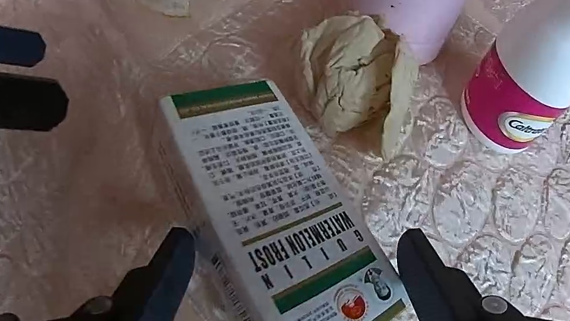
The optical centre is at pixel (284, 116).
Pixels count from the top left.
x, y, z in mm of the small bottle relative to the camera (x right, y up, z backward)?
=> (102, 34, -116)
